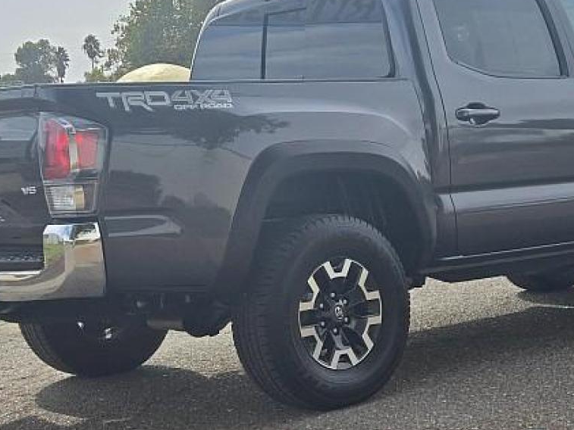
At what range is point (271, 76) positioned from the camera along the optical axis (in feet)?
22.8

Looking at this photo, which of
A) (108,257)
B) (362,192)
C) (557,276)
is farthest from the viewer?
(557,276)

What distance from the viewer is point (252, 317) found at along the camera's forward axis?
218 inches

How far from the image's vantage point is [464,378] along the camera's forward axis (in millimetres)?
6210

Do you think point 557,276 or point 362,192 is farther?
point 557,276

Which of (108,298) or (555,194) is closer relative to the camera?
(108,298)

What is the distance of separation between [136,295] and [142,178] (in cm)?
54

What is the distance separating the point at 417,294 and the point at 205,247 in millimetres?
4285

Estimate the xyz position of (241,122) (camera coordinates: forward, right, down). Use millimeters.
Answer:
(5488, -190, -389)

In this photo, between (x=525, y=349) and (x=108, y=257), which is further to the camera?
(x=525, y=349)

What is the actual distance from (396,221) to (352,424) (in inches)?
45.7

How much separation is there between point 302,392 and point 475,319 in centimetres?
277

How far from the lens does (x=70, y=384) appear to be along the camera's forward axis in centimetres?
684

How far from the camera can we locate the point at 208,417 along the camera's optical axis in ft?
19.2

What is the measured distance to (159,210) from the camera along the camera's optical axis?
5285 millimetres

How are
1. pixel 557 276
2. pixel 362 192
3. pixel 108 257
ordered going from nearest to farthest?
pixel 108 257, pixel 362 192, pixel 557 276

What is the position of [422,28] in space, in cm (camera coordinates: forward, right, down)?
(636, 66, -91)

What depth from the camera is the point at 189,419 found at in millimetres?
5847

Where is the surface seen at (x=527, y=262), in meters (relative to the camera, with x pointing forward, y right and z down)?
(6.58, 1.23, 0.24)

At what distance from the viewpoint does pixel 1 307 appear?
17.5 ft

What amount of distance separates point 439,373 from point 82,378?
1936 millimetres

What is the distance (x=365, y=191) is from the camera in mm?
6178

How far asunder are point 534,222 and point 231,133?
6.08 ft
